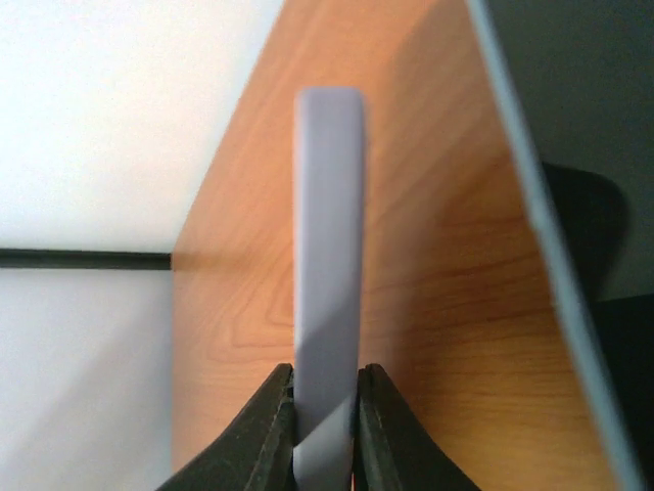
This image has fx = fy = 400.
range to pixel (170,352): 77 cm.
lens-to-pixel (196,37) distance: 30 cm.
pixel (247,70) camera depth: 34 cm.
pixel (101,232) camera range: 65 cm.
depth reading for pixel (107,456): 67 cm.
